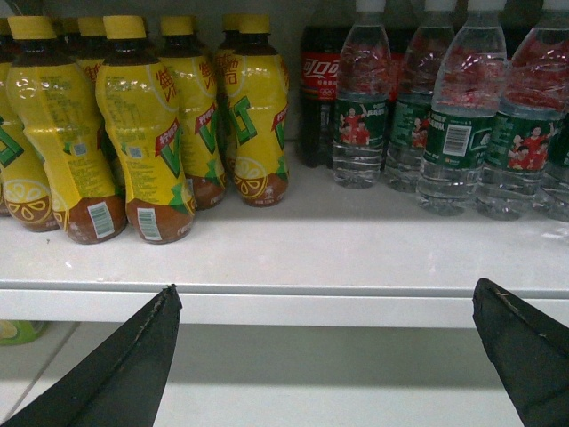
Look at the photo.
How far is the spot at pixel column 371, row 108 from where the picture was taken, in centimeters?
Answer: ~41.9 cm
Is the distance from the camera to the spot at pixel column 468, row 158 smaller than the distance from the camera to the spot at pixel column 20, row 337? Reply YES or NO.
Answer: YES
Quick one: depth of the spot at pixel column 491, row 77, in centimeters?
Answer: ~34.2 cm
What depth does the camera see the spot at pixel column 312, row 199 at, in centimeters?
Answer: ~45.2 cm
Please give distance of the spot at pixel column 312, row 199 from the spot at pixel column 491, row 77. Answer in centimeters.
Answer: ~22.9 cm
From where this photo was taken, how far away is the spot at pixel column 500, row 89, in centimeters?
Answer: ~34.7 cm
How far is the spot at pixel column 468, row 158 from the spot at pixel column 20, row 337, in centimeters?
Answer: ~67.6 cm
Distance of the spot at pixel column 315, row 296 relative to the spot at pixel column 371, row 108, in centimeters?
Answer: ~24.1 cm
